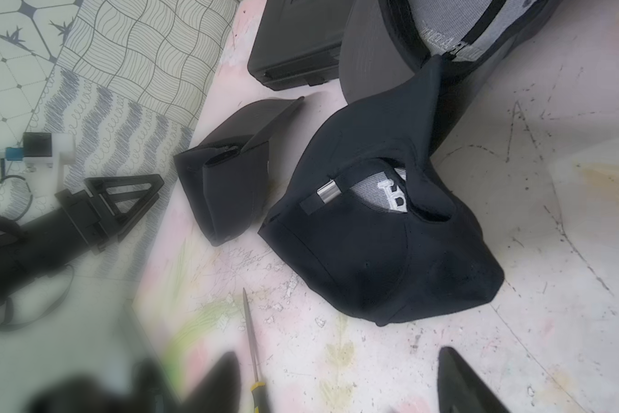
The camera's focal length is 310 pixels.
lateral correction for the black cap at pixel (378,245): Right 40 mm.
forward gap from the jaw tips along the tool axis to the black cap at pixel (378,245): 178 mm.
